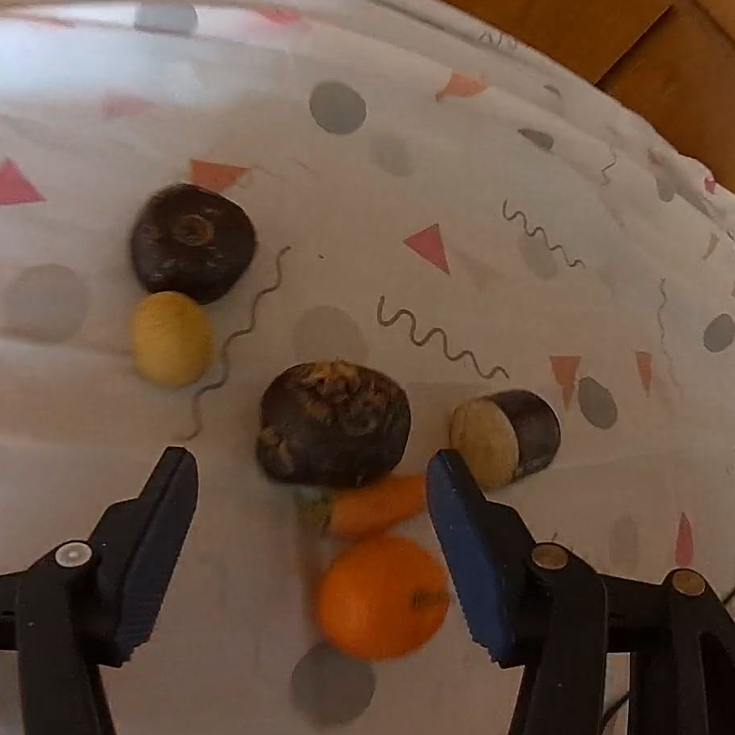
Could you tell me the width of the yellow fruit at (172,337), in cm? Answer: Probably around 2.5 cm.
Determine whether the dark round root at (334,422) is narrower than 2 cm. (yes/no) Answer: No
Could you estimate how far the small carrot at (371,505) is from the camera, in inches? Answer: The small carrot at (371,505) sits about 5.7 in away.
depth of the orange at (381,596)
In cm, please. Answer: Depth: 11.9 cm.
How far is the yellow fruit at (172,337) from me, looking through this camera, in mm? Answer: 141 mm or so.
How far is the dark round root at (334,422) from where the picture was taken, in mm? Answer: Close to 140 mm.
